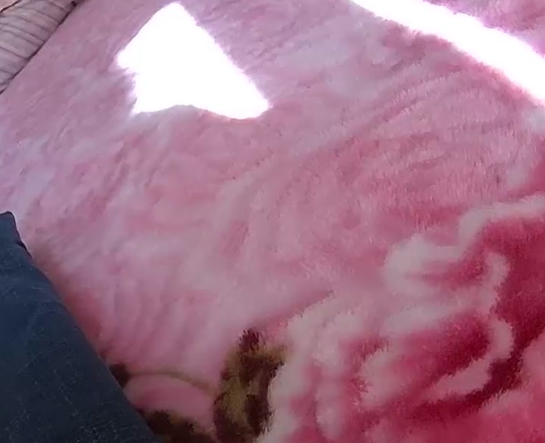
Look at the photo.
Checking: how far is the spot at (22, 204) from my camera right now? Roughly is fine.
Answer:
Around 425 mm.
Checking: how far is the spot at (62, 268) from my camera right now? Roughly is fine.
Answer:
Around 292 mm.
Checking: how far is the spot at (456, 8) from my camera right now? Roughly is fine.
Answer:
Around 249 mm.
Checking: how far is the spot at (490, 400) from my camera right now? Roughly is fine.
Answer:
Around 129 mm.
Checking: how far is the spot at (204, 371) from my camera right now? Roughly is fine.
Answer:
Around 182 mm.
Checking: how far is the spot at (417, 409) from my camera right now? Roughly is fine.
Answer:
Around 137 mm.
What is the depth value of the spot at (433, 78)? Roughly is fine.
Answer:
Around 221 mm.
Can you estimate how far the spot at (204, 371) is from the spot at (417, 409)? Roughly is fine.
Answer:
Around 76 mm.
